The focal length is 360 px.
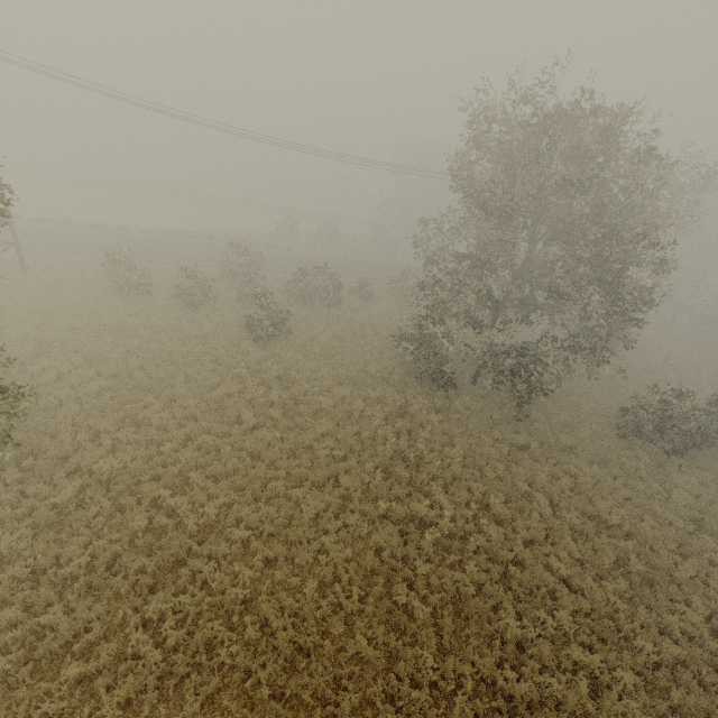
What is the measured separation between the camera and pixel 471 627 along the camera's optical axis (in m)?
9.85

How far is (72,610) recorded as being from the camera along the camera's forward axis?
8.74 meters

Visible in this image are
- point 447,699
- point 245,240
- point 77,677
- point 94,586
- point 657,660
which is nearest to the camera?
point 77,677

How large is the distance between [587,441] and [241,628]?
704 inches

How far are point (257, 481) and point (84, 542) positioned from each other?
489 centimetres

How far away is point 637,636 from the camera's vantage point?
399 inches

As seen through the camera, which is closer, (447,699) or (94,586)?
(447,699)

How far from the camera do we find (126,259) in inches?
928

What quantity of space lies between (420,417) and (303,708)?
1138cm

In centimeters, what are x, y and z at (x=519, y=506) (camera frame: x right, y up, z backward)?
(641, -588, -1430)

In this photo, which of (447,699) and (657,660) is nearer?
(447,699)

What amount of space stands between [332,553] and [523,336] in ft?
85.4

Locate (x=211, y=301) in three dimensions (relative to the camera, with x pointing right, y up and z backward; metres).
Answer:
(-10.49, 4.11, -25.53)

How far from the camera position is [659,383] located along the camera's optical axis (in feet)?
89.2

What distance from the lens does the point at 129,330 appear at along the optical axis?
2028cm

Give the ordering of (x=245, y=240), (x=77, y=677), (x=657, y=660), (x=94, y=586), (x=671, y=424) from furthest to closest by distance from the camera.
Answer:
(x=245, y=240), (x=671, y=424), (x=657, y=660), (x=94, y=586), (x=77, y=677)

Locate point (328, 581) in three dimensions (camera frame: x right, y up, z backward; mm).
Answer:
(-898, -6479, -10445)

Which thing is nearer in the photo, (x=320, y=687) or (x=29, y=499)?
(x=320, y=687)

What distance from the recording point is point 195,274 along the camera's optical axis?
2359 cm

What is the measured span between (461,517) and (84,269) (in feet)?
96.4

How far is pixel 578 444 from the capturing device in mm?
18469

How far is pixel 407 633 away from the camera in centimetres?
953
